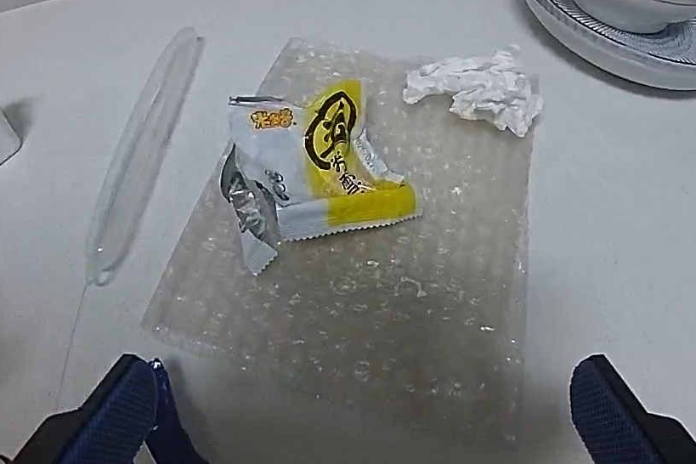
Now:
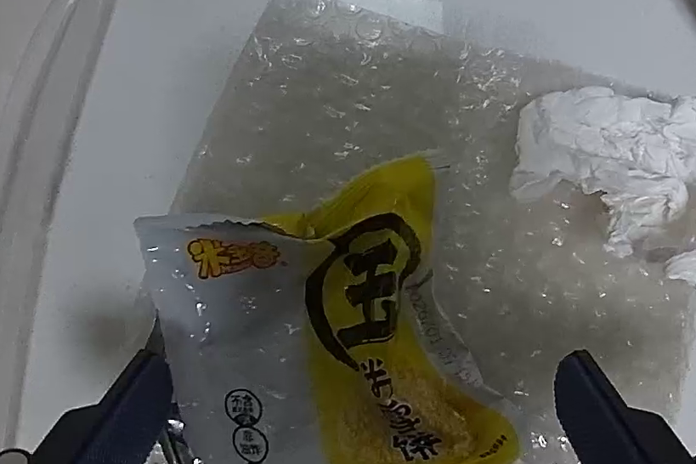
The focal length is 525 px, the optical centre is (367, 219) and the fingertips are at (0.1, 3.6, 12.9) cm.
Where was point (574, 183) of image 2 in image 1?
[436, 89]
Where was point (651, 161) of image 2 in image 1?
[479, 78]
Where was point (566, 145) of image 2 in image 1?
[432, 76]
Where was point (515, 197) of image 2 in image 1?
[407, 102]
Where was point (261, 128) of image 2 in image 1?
[284, 92]
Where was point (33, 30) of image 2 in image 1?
[152, 66]
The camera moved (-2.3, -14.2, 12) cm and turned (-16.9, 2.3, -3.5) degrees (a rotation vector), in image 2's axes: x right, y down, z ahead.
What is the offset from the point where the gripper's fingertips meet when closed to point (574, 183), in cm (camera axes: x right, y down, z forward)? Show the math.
Match in image 1: (436, 89)
Lens distortion: small
Corrected for the turn = (436, 89) rotated by (16.9, -2.3, 3.5) degrees = (436, -88)
Shift in y = -88 - 183 = -271 px
Pixels from centre = -88 - 219 = -307 px
Depth = (focal length * move down - pixels from centre * move ahead) / shift = (525 * (-14.2) - (-307) * 12) / (-271) = (-7455 - (-3684)) / (-271) = -3771 / (-271) = 13.9 cm
Right of the camera ~ 5.8 cm
Down from the camera ~ -1.0 cm
Offset = (right, down, depth) - fingertips = (5.8, -1.0, 13.9) - (0.1, 3.6, 12.9) = (5.7, -4.6, 1.0) cm
Between the fingers? no
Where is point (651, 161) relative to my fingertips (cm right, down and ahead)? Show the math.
Match in image 1: (479, 78)
Lens distortion: large, but it mostly cancels out here
Corrected for the turn = (479, 78) rotated by (16.9, -2.3, 3.5) degrees = (485, -98)
Shift in y = -98 - 161 = -259 px
Pixels from centre = -98 - 219 = -317 px
Depth = (focal length * move down - pixels from centre * move ahead) / shift = (525 * (-14.2) - (-317) * 12) / (-259) = (-7455 - (-3804)) / (-259) = -3651 / (-259) = 14.1 cm
Right of the camera ~ 8.5 cm
Down from the camera ~ -1.8 cm
Offset = (right, down, depth) - fingertips = (8.5, -1.8, 14.1) - (0.1, 3.6, 12.9) = (8.4, -5.4, 1.2) cm
Between the fingers? no
